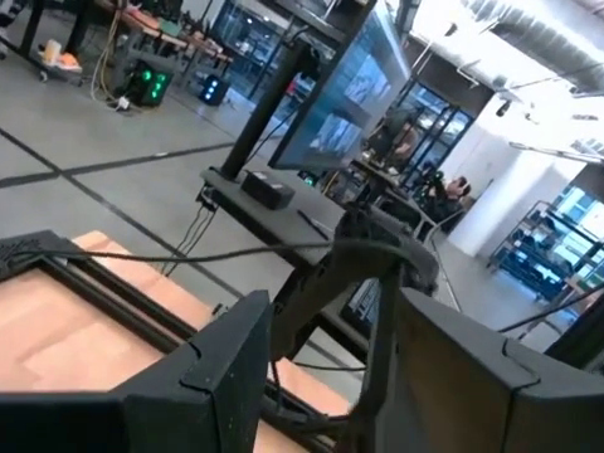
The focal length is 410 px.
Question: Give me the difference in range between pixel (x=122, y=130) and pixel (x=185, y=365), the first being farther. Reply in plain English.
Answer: The range offset of pixel (x=122, y=130) beyond pixel (x=185, y=365) is 362 cm.

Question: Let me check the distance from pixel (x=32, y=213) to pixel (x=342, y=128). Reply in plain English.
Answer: A straight line from pixel (x=32, y=213) to pixel (x=342, y=128) would be 179 cm long.

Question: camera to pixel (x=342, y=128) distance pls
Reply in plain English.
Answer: Looking through the camera, pixel (x=342, y=128) is about 117 cm away.

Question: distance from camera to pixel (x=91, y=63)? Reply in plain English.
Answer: Pixel (x=91, y=63) appears at a camera distance of 408 cm.

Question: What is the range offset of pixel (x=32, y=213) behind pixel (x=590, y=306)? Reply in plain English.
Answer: Along the optical axis, pixel (x=32, y=213) lies beyond pixel (x=590, y=306) by 154 cm.

